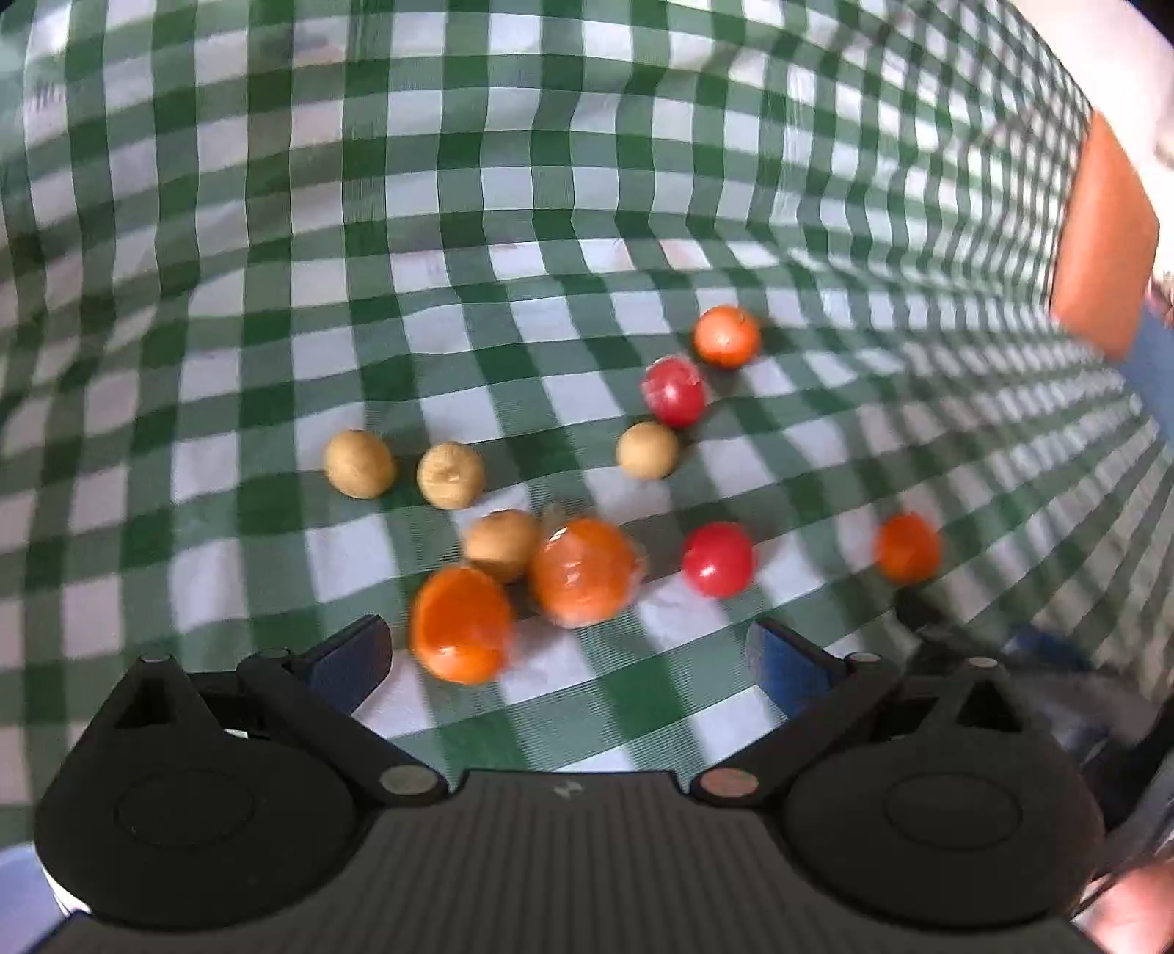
Question: On screen, must the tan fruit located at (501, 545) move down or up to reach the green-and-white checked cloth located at (513, 219)?
Answer: Up

Question: From this view, does the wrapped orange located at (582, 571) appear narrower than 1.8 centimeters? Return a boolean.
Answer: False

Question: Considering the location of the green-and-white checked cloth located at (513, 219), what displacement along the camera's left/right, up/down and forward/back would the wrapped orange located at (582, 571) need to reach it?
Answer: 4.0 centimeters to the left, 19.4 centimeters up, 13.4 centimeters forward

